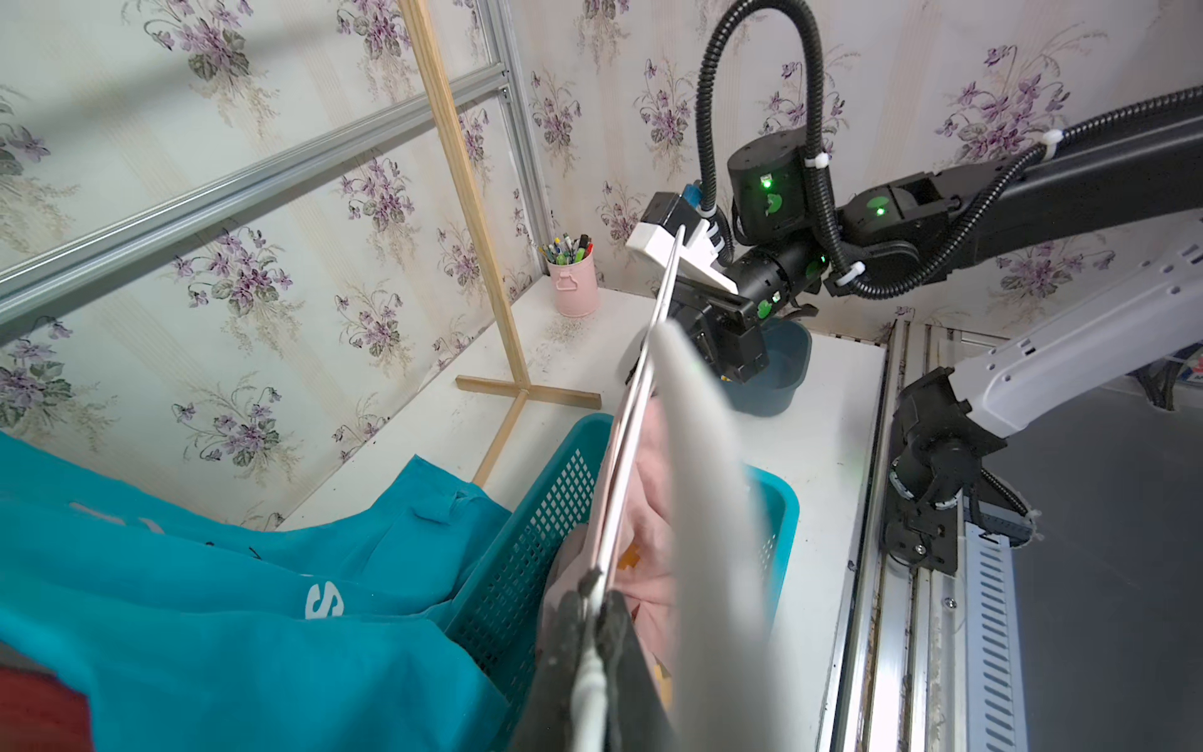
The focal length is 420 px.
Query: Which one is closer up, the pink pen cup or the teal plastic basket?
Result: teal plastic basket
